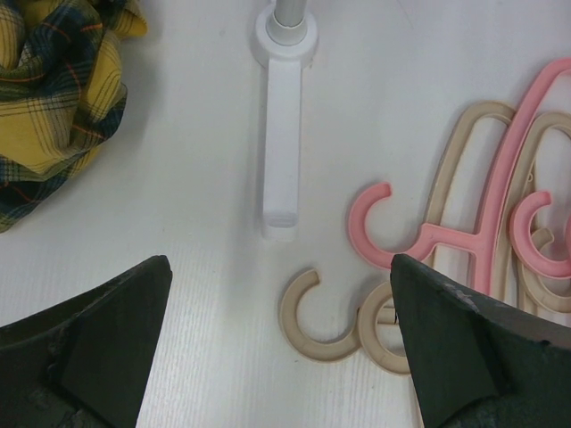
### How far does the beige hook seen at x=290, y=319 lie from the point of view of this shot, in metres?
~0.32 metres

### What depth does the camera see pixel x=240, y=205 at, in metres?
~0.34 metres

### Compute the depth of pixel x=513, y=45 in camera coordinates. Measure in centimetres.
~39 centimetres

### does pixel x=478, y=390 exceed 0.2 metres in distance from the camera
nope

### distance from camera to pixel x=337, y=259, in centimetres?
~34 centimetres

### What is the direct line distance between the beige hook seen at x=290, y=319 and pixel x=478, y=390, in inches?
~10 inches

